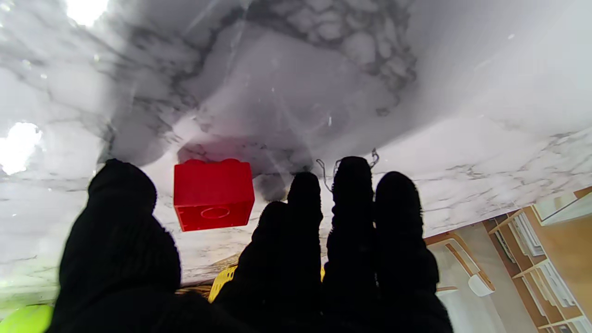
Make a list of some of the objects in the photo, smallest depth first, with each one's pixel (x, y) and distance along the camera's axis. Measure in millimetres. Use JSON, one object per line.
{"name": "red toy block", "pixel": [220, 194], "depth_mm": 103}
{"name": "yellow plastic basket", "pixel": [226, 275], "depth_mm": 311}
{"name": "wooden bookshelf", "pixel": [567, 246], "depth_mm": 612}

